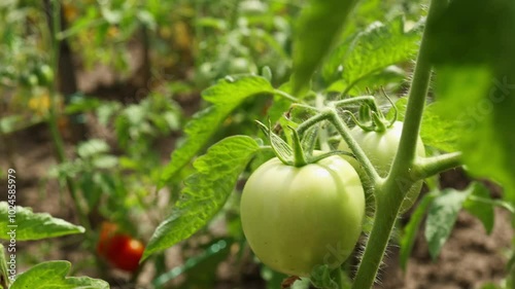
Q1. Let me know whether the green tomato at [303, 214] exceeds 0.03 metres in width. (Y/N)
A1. Y

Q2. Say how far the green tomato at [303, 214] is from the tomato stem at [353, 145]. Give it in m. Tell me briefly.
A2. Around 0.045 metres.

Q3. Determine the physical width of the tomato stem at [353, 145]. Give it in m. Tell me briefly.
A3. roughly 0.004 metres

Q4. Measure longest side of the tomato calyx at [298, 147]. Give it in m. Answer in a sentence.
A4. That's around 0.055 metres.

